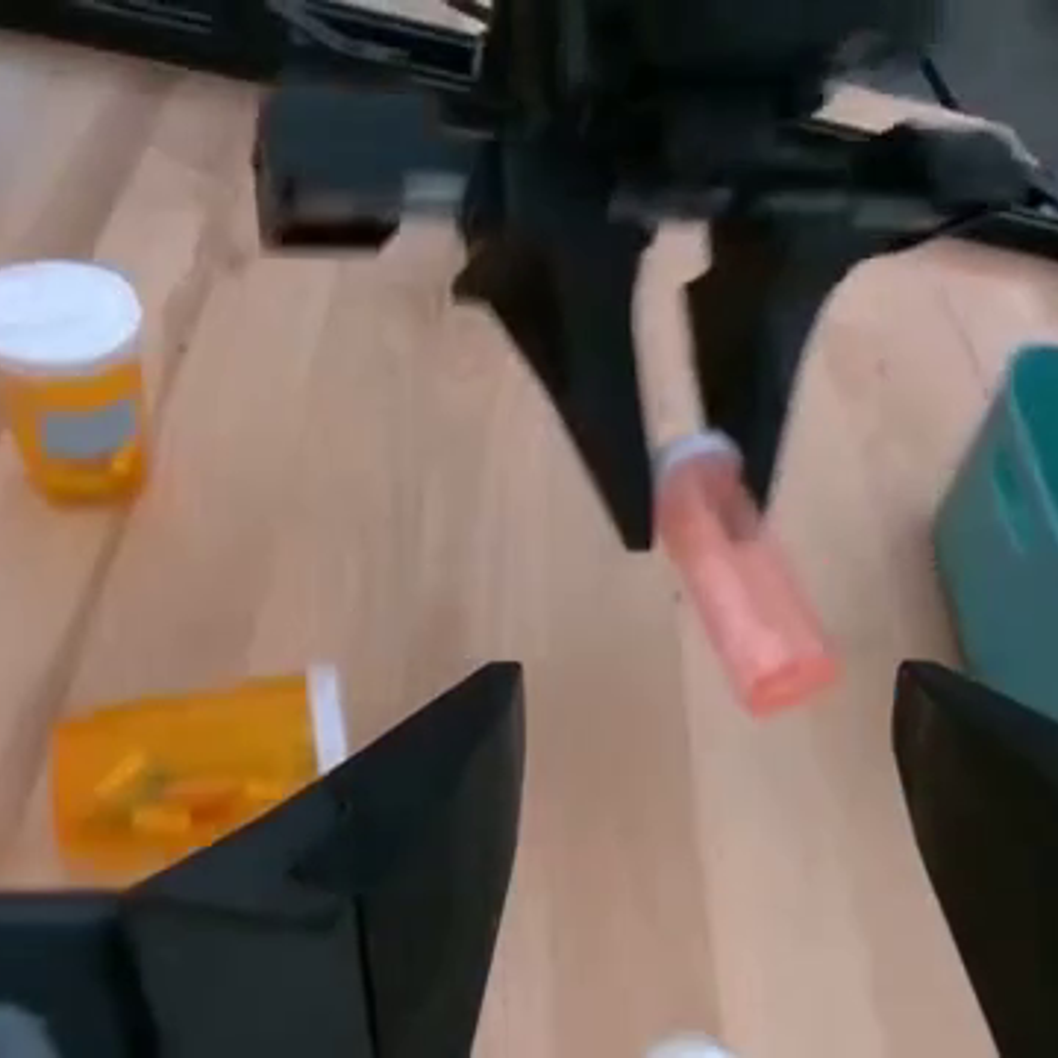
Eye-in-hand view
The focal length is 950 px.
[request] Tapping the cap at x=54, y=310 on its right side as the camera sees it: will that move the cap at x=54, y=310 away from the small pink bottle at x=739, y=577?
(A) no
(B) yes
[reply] (B) yes
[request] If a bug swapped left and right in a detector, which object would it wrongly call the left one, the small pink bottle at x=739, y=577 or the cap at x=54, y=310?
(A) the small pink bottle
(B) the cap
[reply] (A) the small pink bottle
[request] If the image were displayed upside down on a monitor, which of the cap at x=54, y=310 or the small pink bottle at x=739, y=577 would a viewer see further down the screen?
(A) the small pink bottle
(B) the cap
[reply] (B) the cap
